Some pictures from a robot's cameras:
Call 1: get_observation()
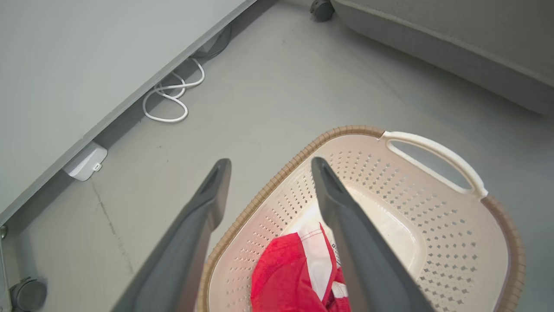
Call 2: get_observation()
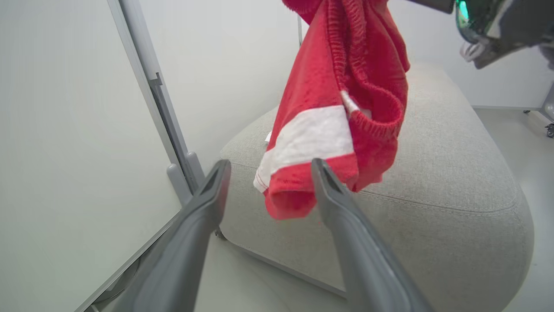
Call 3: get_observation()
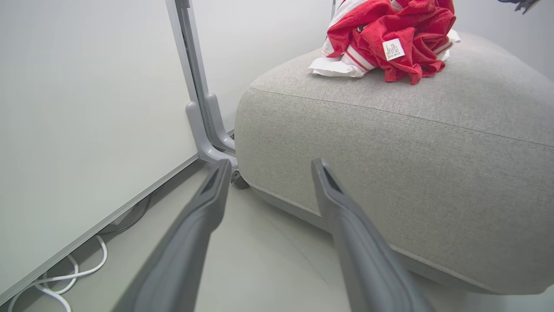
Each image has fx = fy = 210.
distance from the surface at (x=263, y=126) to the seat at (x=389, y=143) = 204 mm.
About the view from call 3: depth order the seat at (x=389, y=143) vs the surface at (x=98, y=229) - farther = The surface at (x=98, y=229).
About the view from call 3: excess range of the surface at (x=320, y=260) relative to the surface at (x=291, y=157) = 82 mm.
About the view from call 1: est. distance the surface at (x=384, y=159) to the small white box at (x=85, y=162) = 632 mm.
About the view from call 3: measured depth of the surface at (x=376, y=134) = 282 mm.
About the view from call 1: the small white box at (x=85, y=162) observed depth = 485 mm.
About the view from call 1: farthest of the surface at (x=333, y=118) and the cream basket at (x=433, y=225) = The surface at (x=333, y=118).
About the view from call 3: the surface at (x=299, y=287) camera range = 410 mm.
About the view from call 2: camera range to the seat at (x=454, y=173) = 286 mm.
